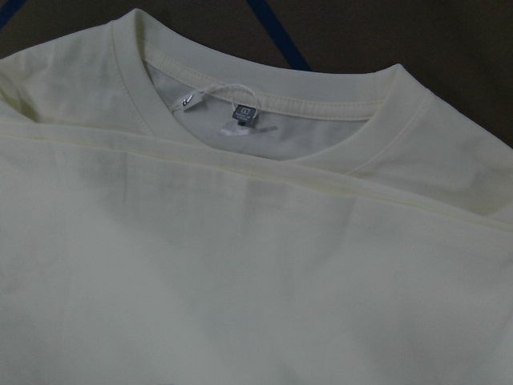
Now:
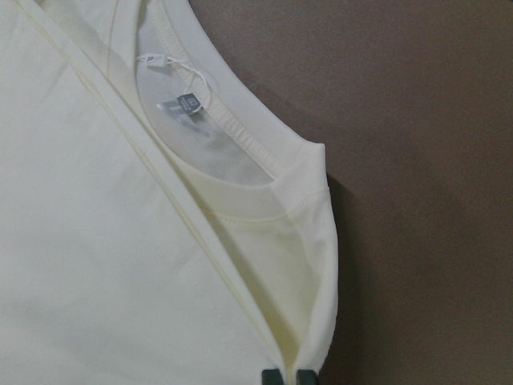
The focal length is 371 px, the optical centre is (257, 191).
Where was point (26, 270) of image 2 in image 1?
out of view
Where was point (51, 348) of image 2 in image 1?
out of view
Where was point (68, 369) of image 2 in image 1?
out of view
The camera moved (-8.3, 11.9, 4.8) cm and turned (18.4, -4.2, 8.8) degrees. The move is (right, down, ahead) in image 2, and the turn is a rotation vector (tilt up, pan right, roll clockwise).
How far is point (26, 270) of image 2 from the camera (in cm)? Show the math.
In image 1: out of view, so can't triangulate
Depth by eye ≈ 28.1 cm
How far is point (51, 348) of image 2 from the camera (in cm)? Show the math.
In image 1: out of view, so can't triangulate
Depth by eye ≈ 27.2 cm
